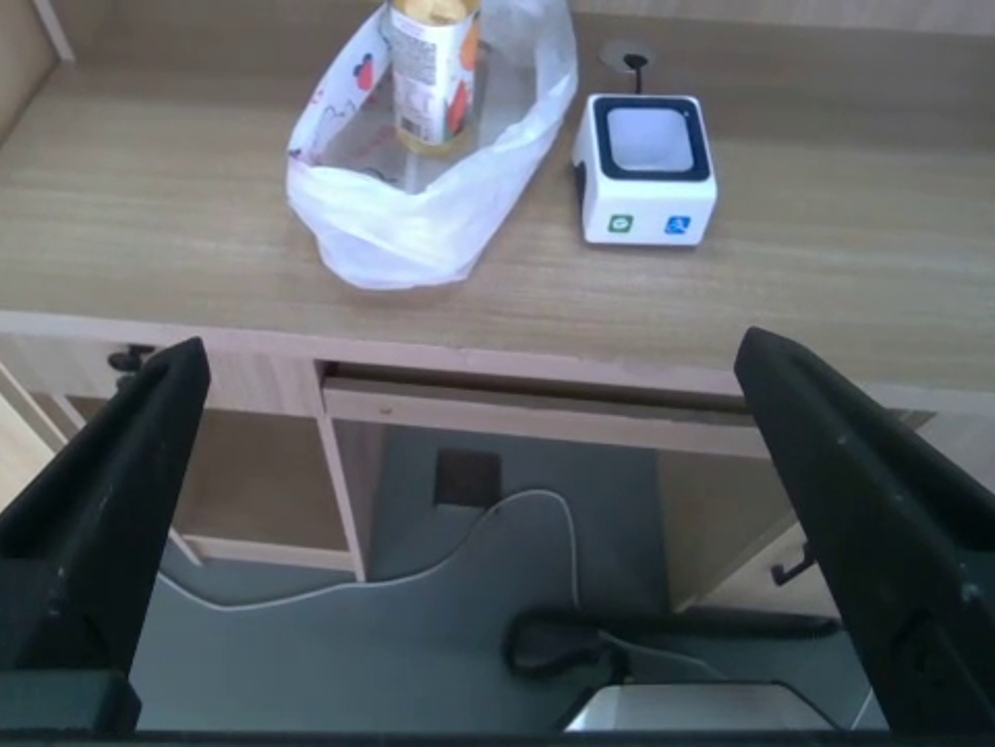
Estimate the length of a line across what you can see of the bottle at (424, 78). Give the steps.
Physical size ≈ 6.9 cm
Edge pixels: (394, 78), (475, 78)
Size in the image = 475 - 394 = 81 px
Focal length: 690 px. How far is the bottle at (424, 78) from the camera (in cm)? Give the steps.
Distance = focal length * physical size / size in the image = 690 * 6.9 / 81 = 58.8 cm
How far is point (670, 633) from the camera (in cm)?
109.3
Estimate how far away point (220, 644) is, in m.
1.092
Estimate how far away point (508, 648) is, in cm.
107.4
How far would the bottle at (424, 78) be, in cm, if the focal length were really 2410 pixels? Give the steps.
Distance = focal length * physical size / size in the image = 2410 * 6.9 / 81 = 205.3 cm
